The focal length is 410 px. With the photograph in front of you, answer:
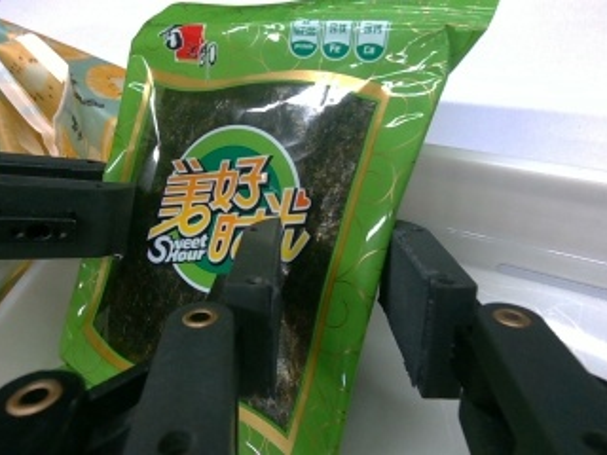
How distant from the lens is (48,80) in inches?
7.44

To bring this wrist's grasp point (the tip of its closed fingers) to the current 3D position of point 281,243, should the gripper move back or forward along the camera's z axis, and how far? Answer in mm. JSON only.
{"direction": "back", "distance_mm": 19}

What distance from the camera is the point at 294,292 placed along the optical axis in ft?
0.322

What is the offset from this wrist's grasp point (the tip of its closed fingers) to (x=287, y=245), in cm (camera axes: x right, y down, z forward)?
(-1.1, -0.2, -1.5)

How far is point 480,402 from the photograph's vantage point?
6.7 cm

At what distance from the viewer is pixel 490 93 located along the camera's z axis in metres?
0.186

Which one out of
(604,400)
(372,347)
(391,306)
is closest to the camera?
(604,400)

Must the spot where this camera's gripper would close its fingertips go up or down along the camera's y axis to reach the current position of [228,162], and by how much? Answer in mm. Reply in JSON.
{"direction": "up", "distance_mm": 26}

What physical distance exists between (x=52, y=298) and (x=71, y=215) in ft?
0.160

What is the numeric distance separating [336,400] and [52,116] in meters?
0.178

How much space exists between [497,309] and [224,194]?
0.081 m

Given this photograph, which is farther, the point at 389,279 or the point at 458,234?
the point at 458,234

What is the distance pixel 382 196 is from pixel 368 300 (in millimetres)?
22

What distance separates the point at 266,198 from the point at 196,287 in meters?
0.030

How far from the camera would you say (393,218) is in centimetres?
8.8

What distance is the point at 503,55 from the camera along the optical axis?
198 mm

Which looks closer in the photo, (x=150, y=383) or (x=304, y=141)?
(x=150, y=383)

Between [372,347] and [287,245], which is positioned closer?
[287,245]

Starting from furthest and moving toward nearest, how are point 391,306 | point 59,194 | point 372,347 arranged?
point 372,347, point 59,194, point 391,306

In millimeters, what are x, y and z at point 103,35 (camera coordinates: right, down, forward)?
(-153, -147, 309)

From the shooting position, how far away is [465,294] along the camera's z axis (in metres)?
0.071

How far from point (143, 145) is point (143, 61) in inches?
1.13

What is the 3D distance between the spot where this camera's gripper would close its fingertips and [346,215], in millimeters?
22

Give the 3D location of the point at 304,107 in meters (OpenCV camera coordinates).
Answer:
(0.000, -0.028, 0.097)

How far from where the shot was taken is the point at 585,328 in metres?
0.124

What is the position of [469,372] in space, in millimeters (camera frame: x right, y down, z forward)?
(28, 25, 71)

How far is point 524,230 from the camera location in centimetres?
13.3
